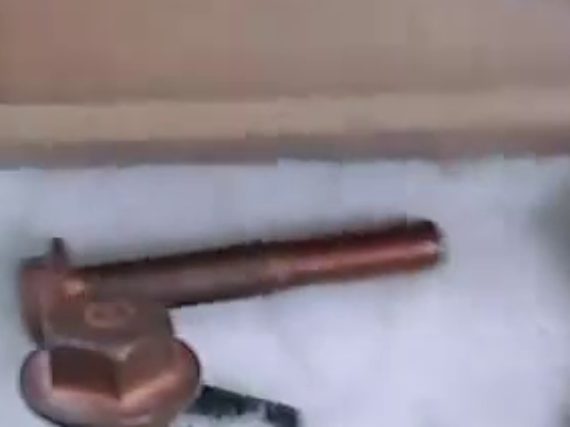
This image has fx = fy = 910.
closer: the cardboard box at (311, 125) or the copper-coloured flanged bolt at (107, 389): The copper-coloured flanged bolt.
